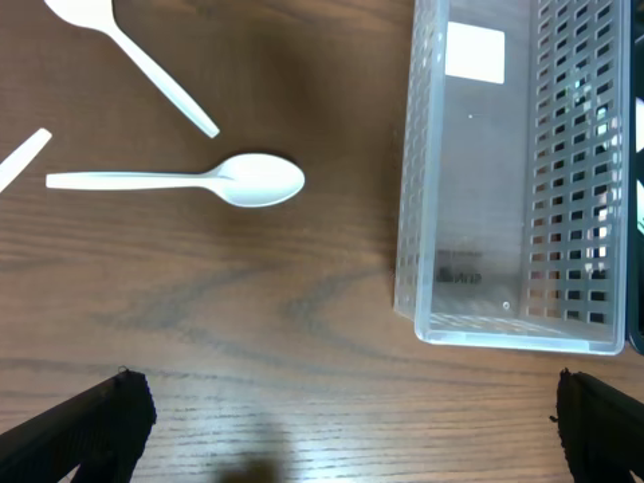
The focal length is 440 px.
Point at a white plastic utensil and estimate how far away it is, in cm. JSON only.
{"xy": [16, 161], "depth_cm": 28.0}
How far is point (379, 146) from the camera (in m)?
0.330
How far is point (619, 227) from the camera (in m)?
0.257
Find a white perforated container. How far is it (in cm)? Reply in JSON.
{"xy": [511, 254], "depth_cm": 34.2}
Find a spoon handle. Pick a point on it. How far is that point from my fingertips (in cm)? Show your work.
Where the fingertips would meet: pixel (345, 396), depth: about 9.5 cm
Spoon handle: pixel (172, 89), depth: about 30.1 cm
Ahead = object depth - fingertip depth = 30.1 - 9.5 = 20.6 cm
Right of the fingertips: about -12.2 cm
Down from the fingertips: about -14.0 cm
Total distance = sqrt(ahead^2 + right^2 + down^2) = sqrt(20.6^2 + (-12.2)^2 + (-14.0)^2) = 27.7 cm
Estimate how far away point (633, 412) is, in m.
0.070
